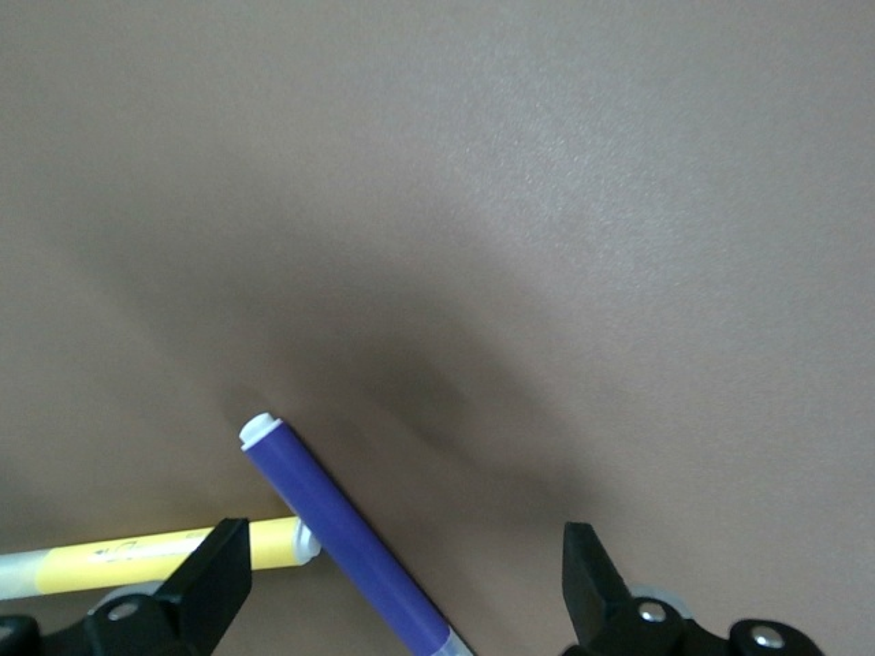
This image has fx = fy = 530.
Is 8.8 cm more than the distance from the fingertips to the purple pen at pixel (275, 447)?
Yes
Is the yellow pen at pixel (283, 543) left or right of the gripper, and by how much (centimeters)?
Left 4.2 cm
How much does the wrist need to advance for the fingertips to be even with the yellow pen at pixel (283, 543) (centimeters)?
1.1 cm
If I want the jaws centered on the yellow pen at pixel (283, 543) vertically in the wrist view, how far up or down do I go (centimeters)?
Down 0.9 cm
